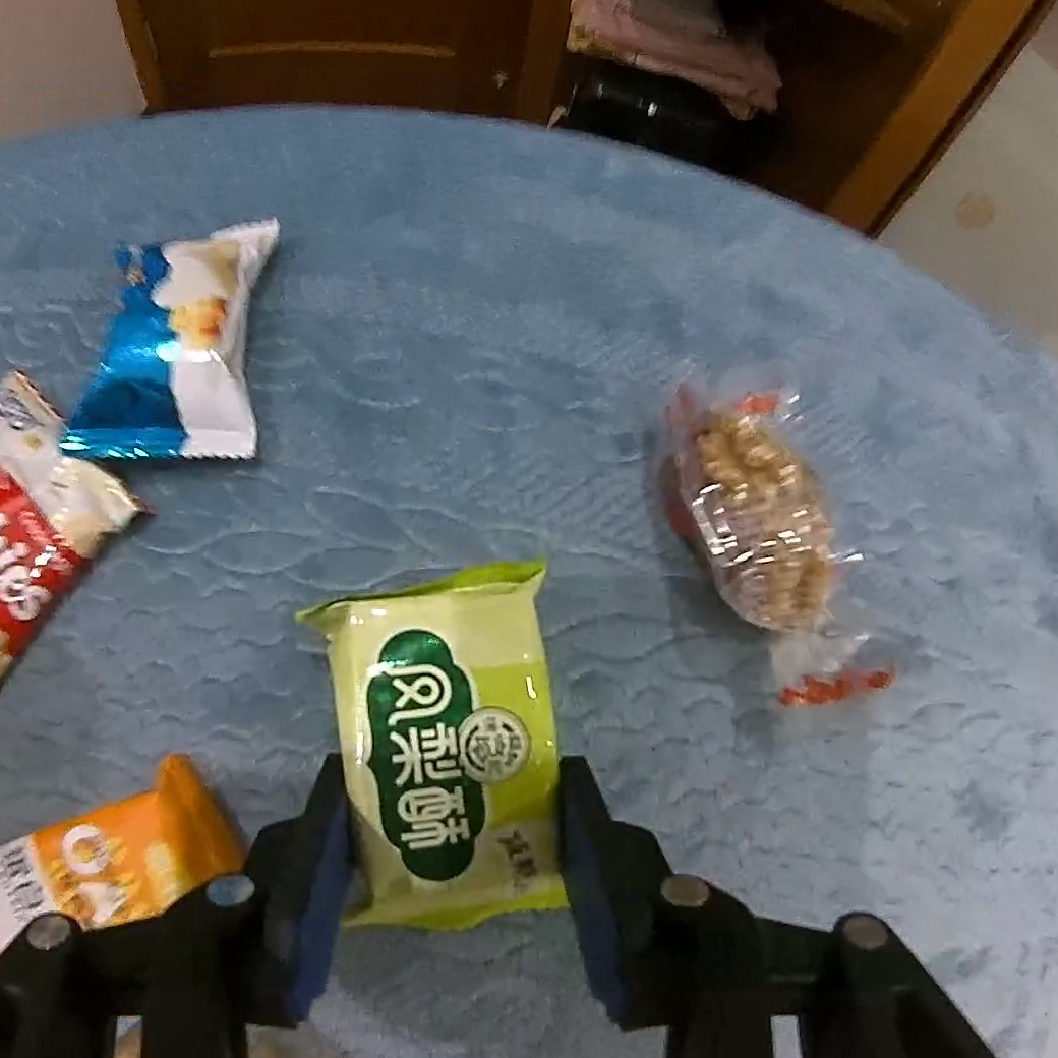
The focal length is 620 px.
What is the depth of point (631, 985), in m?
0.062
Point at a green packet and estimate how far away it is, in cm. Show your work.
Pixel: (444, 710)
Edges: (346, 767), (554, 732)
Apparent size = √((554 − 346)² + (767 − 732)²) = 211 px
Actual size ≈ 3.7 cm
Depth = focal length × actual size / apparent size = 620 × 3.7 / 211 = 10.9 cm
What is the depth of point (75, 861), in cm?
10.7
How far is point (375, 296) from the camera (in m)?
0.159
